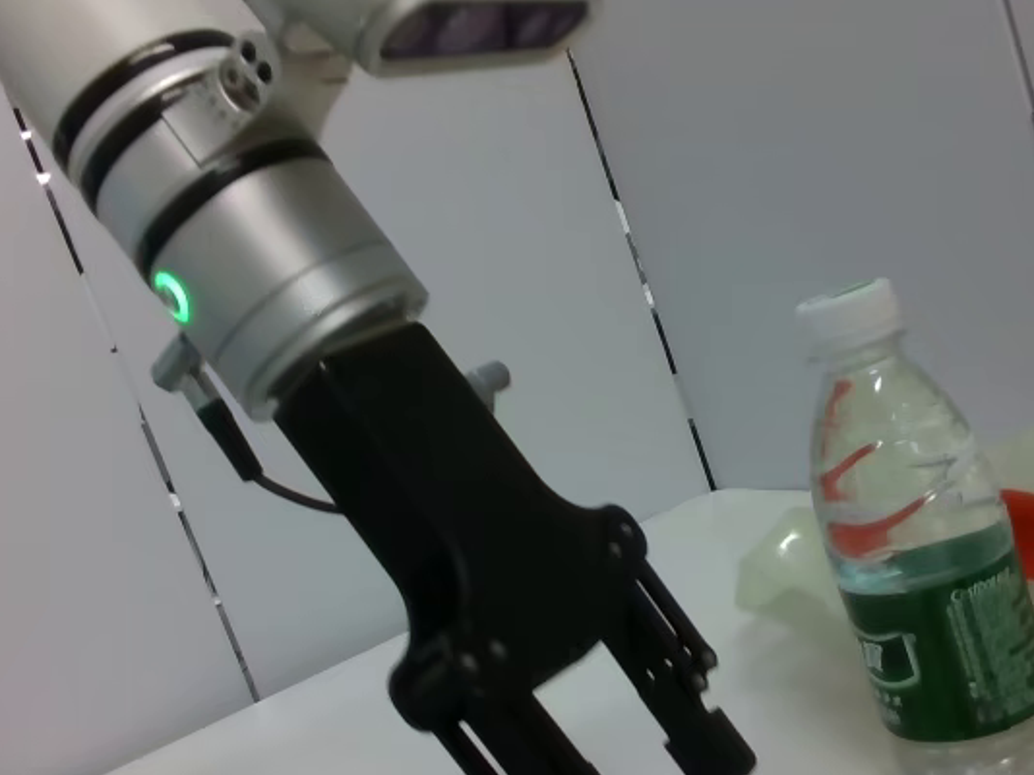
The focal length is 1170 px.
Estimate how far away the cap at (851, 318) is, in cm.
36.5
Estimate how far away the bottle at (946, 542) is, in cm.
37.3
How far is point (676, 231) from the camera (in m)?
0.89
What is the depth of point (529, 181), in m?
0.92
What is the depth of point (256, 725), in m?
0.77
